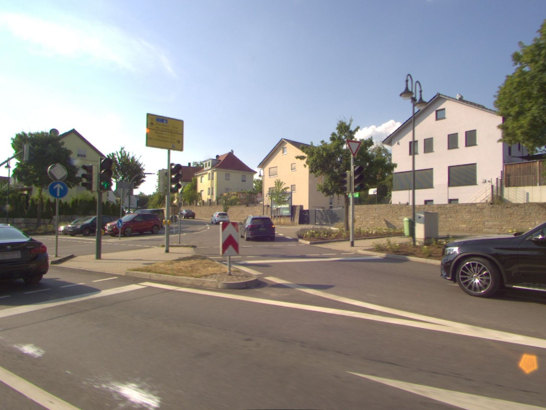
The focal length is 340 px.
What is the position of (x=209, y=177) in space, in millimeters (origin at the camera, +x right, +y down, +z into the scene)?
(-12469, -5267, 66430)

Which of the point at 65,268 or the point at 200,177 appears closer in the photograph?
the point at 65,268

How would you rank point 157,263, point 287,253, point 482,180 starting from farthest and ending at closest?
point 482,180
point 287,253
point 157,263

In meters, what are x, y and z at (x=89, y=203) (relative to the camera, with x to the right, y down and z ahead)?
(-20.68, -0.13, 38.44)

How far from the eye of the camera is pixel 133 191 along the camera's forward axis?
40857 mm

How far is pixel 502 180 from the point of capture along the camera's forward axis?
82.7 feet

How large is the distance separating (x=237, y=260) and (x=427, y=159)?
88.3ft

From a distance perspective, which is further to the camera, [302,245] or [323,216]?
[323,216]

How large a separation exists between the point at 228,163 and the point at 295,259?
56741 mm

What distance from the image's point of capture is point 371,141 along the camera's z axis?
19055mm

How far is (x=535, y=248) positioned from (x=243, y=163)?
6467 centimetres

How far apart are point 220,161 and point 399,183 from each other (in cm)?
4155

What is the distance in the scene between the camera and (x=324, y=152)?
20.8m

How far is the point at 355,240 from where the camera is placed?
17.5 meters

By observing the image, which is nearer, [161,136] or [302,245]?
[161,136]

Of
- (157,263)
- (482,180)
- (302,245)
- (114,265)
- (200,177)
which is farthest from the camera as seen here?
(200,177)

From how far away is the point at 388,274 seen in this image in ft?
27.7

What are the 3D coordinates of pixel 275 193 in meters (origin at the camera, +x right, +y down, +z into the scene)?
(0.32, -1.19, 37.27)

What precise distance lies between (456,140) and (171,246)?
26.7 m

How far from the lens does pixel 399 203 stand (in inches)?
1333

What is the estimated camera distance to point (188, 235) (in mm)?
23982

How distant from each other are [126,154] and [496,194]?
41.8 meters

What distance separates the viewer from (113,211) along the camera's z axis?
41.8 meters
